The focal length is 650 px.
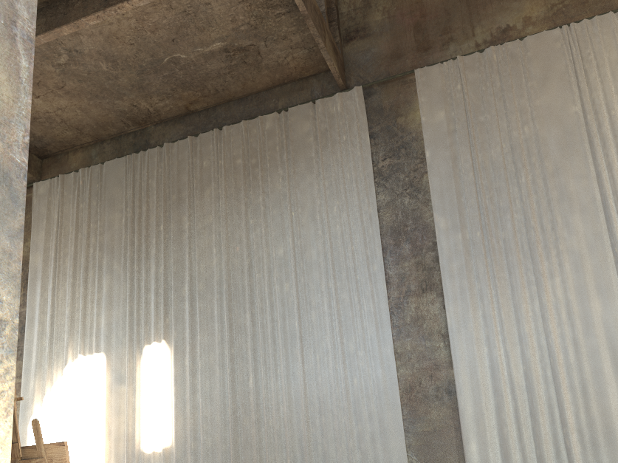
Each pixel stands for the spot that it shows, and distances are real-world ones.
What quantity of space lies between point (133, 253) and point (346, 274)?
15.0 feet

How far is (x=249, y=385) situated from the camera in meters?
11.1

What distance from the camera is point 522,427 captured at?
30.6 ft

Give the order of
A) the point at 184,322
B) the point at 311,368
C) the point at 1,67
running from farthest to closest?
1. the point at 184,322
2. the point at 311,368
3. the point at 1,67

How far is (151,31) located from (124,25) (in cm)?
47

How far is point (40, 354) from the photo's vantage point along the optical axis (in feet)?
42.5

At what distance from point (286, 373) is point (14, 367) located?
8123 millimetres

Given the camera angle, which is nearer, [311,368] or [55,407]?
[311,368]

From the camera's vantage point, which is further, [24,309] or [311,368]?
[24,309]

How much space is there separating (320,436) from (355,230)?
3625 mm

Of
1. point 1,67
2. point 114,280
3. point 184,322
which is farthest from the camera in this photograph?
point 114,280

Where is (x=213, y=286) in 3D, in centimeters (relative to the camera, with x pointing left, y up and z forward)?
(179, -102, 1211)

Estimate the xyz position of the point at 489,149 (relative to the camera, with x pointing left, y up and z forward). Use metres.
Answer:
(-3.02, 1.34, 11.27)

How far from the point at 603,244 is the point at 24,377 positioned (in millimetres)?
10991

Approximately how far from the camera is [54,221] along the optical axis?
554 inches

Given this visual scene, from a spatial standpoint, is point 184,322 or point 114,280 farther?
point 114,280

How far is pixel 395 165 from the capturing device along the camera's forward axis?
39.2ft

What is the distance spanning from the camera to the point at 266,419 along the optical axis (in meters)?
10.7

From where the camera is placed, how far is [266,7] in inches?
456

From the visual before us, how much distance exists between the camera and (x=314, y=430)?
10401 millimetres

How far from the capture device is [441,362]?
33.8ft

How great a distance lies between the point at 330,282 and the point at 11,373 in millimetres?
8490

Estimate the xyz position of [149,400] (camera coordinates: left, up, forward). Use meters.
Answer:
(2.97, -3.13, 11.69)
